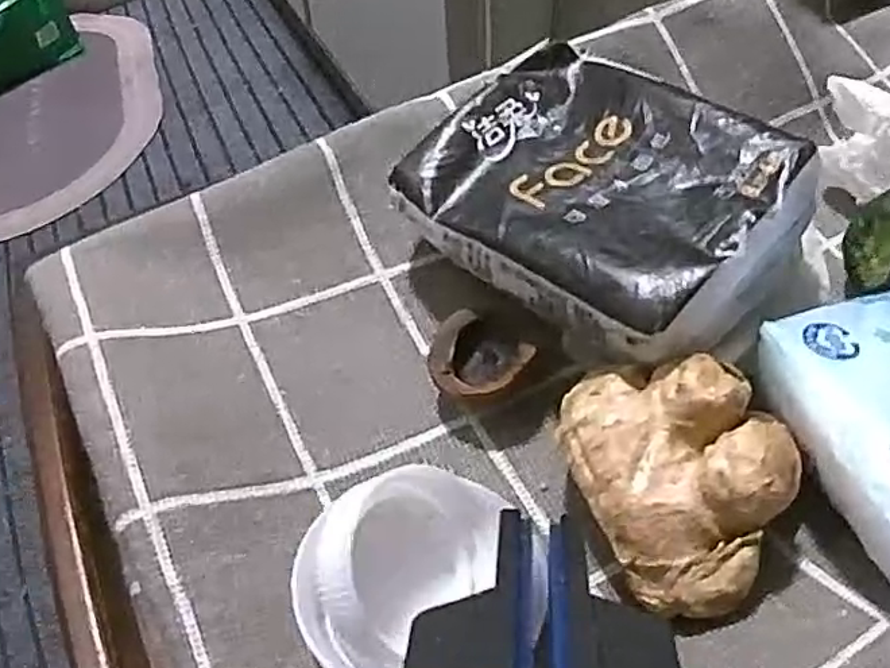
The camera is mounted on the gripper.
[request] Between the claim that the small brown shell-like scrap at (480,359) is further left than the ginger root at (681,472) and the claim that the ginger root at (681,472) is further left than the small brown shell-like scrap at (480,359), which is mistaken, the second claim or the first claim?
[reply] The second claim.
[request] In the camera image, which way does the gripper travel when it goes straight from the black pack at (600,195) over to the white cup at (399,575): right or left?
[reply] Left.
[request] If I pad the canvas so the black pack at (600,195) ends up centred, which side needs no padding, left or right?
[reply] Left.
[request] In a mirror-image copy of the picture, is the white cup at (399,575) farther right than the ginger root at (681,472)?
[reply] Yes.
